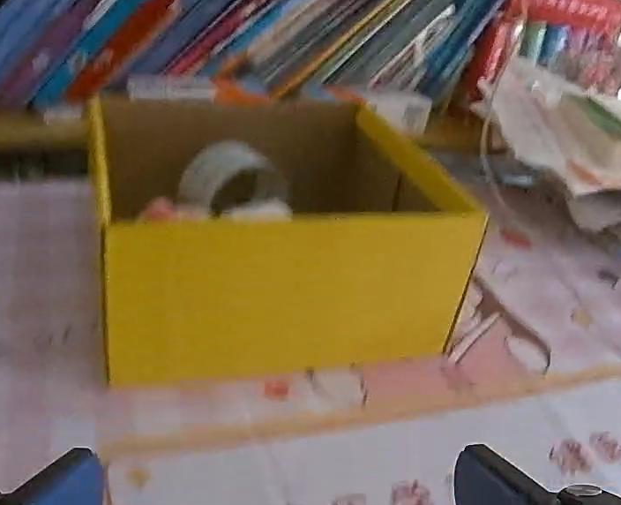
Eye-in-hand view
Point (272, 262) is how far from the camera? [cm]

Roughly 37.1 centimetres.

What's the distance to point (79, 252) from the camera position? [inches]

The camera is 20.1 inches from point (79, 252).

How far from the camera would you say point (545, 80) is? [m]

About 0.794 metres.

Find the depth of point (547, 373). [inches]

Estimated at 18.6 inches.

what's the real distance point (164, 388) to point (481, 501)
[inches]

Around 12.1 inches, point to point.

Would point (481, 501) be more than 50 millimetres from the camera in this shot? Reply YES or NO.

YES.

